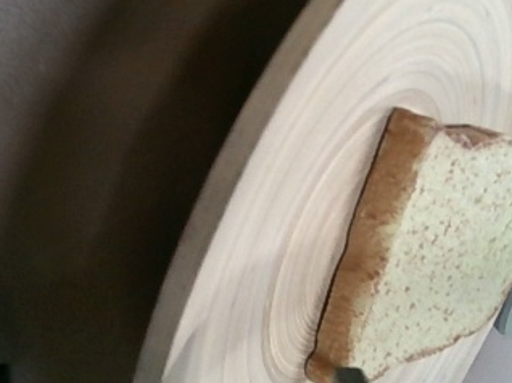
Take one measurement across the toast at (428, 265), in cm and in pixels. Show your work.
True size ~ 10.7 cm
Opposite edges: (394, 367), (476, 128)
Apparent size = sqrt((476 - 394)**2 + (367 - 128)**2) = 253 px
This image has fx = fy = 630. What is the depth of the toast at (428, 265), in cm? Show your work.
Depth = focal length * true size / apparent size = 630 * 10.7 / 253 = 26.6 cm
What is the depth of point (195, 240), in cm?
12.6
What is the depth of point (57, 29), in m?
0.130
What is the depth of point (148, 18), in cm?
14.8
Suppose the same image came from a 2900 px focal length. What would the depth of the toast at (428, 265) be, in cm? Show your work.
Depth = focal length * true size / apparent size = 2900 * 10.7 / 253 = 122.6 cm
